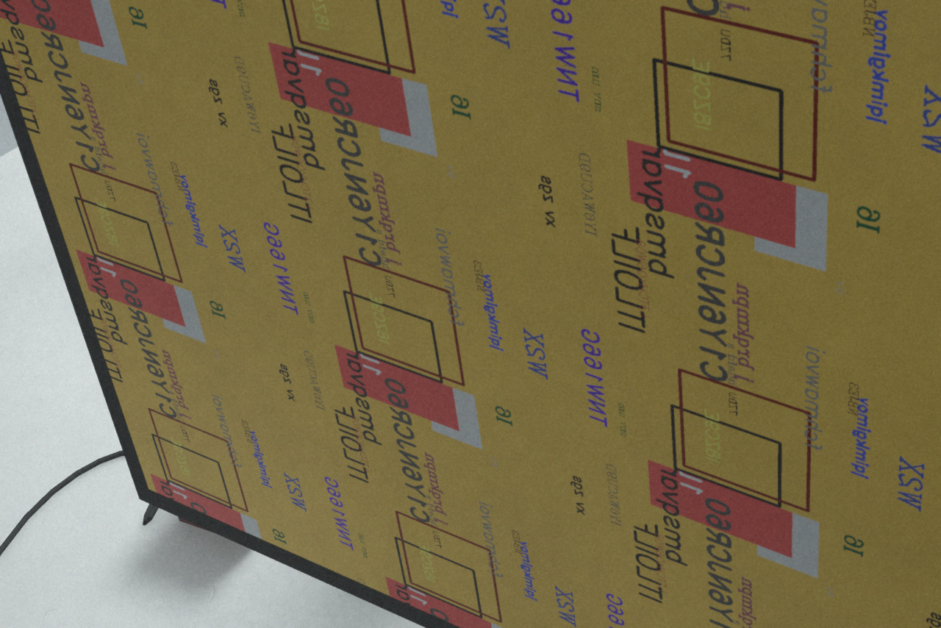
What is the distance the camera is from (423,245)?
0.52m

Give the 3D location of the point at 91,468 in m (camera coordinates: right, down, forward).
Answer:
(-0.202, 0.083, 0.940)

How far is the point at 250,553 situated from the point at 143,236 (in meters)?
0.32

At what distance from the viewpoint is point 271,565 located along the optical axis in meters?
0.88

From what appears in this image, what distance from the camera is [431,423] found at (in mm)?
574

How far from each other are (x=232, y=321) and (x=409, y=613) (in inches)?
5.41

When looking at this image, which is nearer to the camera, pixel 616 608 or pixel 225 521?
pixel 616 608

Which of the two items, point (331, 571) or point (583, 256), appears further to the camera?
point (331, 571)

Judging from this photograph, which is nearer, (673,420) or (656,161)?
(656,161)

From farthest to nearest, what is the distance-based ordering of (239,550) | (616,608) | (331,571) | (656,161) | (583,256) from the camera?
(239,550) > (331,571) > (616,608) > (583,256) > (656,161)

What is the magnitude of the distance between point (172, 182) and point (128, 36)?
0.06m

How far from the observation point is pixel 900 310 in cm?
43.1

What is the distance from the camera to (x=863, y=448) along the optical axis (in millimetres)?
468

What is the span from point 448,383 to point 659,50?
16.6 centimetres

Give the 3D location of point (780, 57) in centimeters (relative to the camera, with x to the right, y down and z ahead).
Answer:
(7.1, -5.9, 40.3)

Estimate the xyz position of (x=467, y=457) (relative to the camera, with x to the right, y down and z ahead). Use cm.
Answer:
(-0.1, 4.7, 57.4)

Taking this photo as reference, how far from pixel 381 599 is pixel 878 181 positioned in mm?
319

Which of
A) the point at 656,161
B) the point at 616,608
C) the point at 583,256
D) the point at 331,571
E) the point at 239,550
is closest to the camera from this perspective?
the point at 656,161

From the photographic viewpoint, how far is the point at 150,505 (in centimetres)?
91.1

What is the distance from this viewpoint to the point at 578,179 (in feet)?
1.53

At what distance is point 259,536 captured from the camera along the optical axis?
2.261 feet

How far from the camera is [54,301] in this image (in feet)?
3.45

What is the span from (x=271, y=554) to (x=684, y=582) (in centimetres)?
20.5
